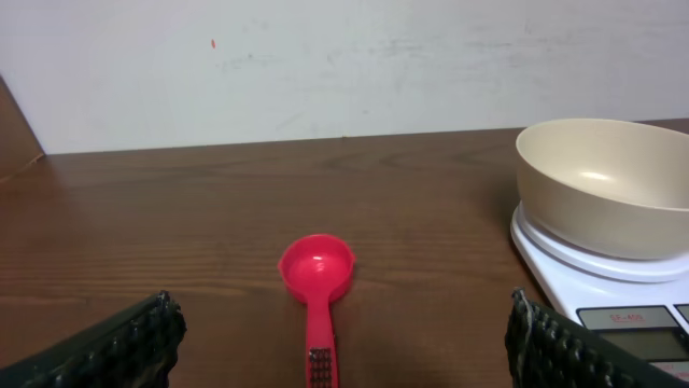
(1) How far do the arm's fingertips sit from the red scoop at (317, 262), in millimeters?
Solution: 241 mm
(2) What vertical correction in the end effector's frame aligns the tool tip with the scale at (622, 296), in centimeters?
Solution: down: 11.6 cm
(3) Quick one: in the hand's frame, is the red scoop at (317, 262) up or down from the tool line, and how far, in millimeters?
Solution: down: 132 mm
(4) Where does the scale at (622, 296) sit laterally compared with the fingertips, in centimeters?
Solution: right: 21.3 cm
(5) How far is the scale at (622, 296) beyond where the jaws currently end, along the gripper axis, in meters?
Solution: 0.134 m
